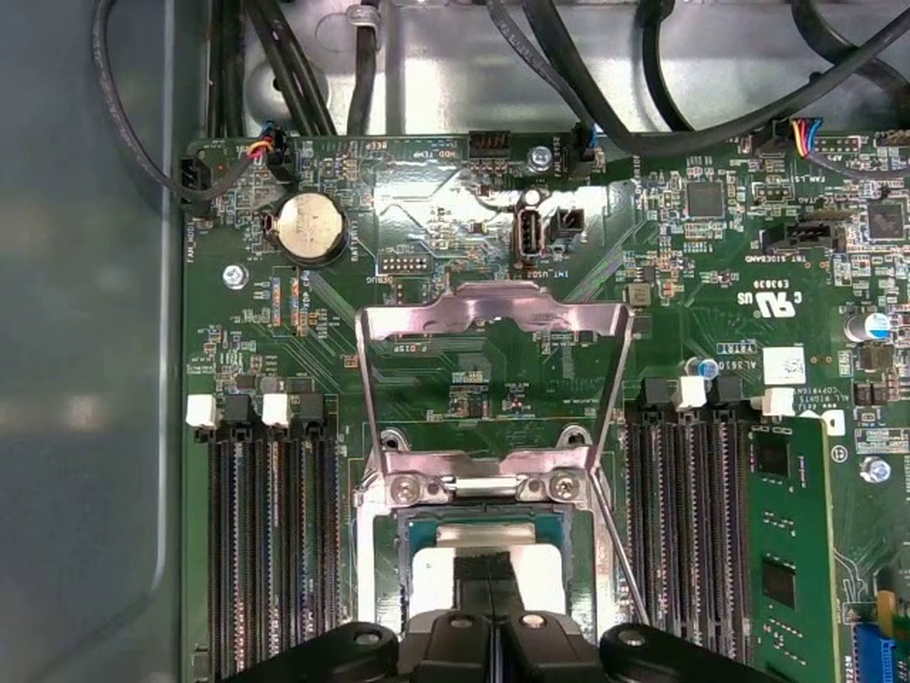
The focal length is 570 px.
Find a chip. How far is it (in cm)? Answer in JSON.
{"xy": [703, 195], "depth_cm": 17.6}
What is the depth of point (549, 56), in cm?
13.1
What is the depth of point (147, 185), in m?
0.16
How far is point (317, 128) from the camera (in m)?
0.19
